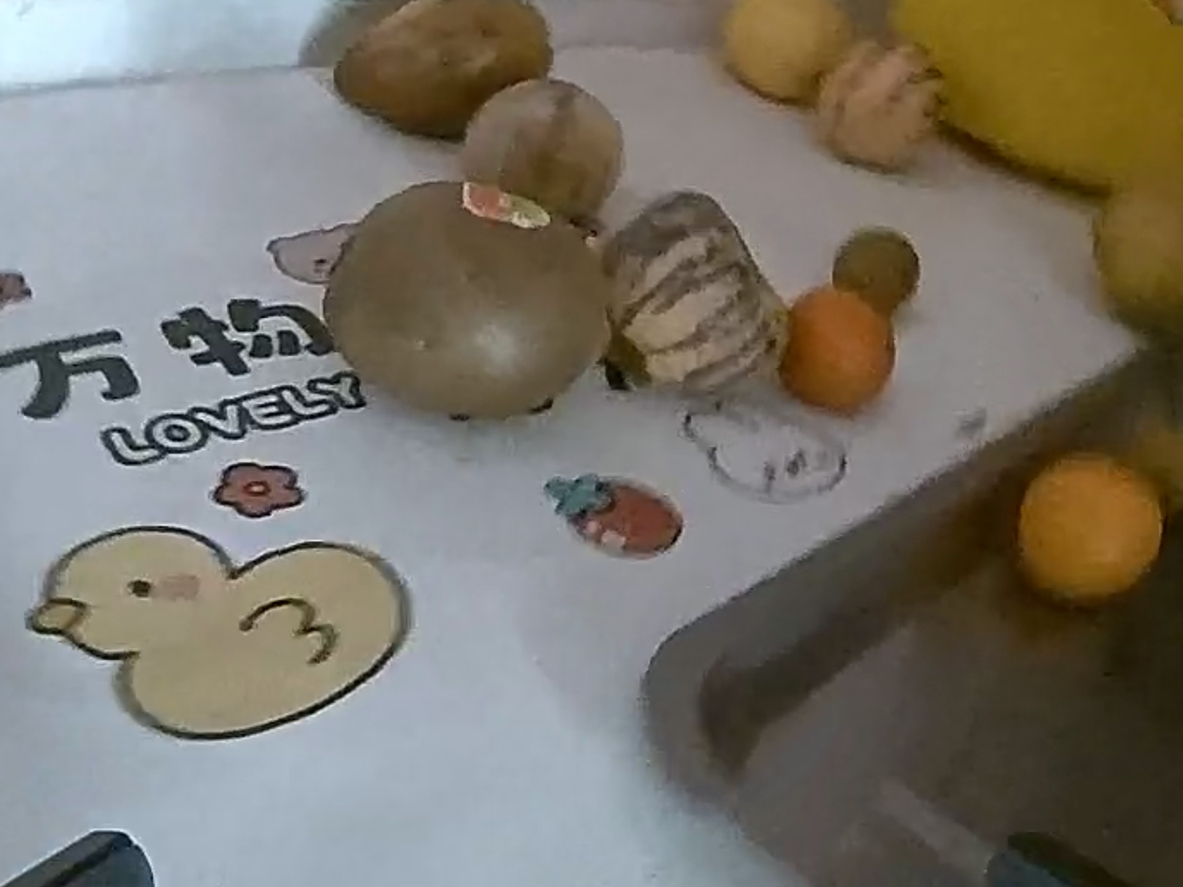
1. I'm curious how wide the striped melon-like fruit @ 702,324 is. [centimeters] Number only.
4.0
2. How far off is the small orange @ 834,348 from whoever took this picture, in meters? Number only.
0.332
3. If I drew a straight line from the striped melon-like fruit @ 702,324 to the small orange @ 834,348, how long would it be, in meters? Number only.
0.046
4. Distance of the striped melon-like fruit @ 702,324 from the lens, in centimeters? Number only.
30.6
